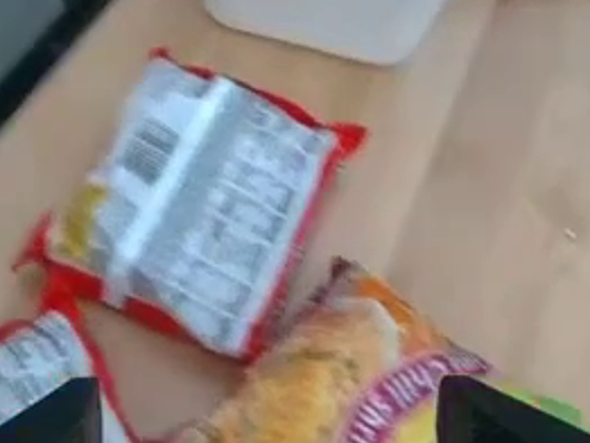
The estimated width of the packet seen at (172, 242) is 9 centimeters.
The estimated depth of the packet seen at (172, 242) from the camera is 29 centimeters.
